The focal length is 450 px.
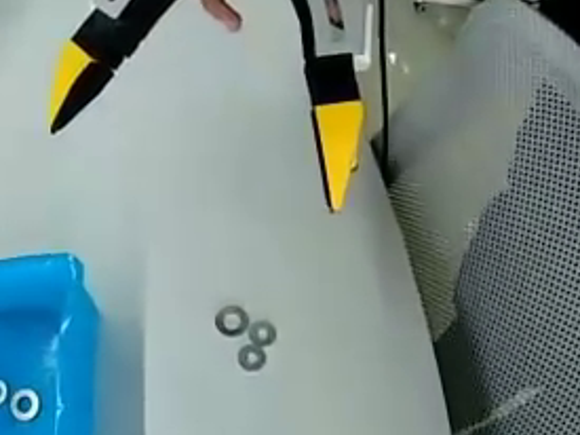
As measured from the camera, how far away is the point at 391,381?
240mm

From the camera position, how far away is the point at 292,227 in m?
0.30

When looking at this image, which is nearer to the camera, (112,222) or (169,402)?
(169,402)

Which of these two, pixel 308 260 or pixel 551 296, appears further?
pixel 308 260

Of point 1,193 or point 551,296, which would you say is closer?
point 551,296

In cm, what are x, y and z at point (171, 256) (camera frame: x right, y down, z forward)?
(-7.5, 2.4, 27.6)

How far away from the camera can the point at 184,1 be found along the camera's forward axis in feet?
1.56

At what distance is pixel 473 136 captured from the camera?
0.936 ft

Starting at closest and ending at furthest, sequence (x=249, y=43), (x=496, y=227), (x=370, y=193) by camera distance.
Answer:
(x=496, y=227)
(x=370, y=193)
(x=249, y=43)

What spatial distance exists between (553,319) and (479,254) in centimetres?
6.9

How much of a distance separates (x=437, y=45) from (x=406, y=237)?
174.2 cm

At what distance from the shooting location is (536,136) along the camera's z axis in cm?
24.1

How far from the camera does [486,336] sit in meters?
0.26

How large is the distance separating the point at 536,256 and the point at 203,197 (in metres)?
0.22

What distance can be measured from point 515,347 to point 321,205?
15.9 centimetres

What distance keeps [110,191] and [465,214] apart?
0.25m

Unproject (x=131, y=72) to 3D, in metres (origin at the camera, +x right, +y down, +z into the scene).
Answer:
(-0.143, -0.141, 0.388)

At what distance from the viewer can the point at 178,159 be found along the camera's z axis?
0.33m

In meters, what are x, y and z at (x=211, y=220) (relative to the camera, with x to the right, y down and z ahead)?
(-0.052, 0.002, 0.294)

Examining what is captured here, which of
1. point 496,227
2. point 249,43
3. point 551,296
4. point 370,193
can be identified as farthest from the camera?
point 249,43

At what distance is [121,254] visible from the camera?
27.5 cm

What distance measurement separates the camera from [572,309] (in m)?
0.21

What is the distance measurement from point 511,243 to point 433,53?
1.71 metres
